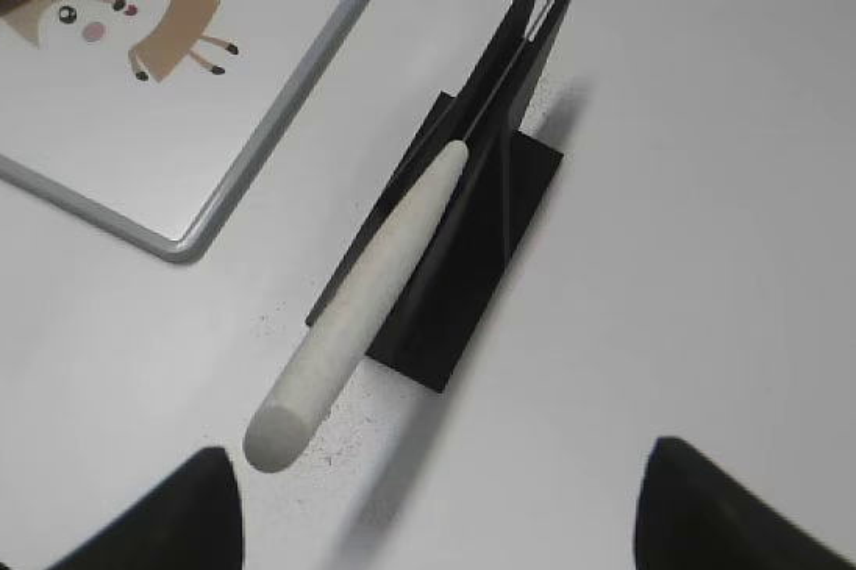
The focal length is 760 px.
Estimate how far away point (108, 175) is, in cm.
38.3
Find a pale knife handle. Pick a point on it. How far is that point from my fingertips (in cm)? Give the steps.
Where the fingertips would meet: at (445, 506), depth ≈ 12.1 cm
Pale knife handle: at (299, 402), depth ≈ 22.5 cm
Forward = object depth - fingertip depth = 22.5 - 12.1 = 10.4 cm
Right of the fingertips ≈ -4.4 cm
Down from the fingertips ≈ -0.9 cm
Straight-line distance = √(forward² + right² + down²) = √(10.4² + (-4.4)² + (-0.9)²) = 11.3 cm
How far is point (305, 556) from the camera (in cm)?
35.3
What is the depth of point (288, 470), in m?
0.362
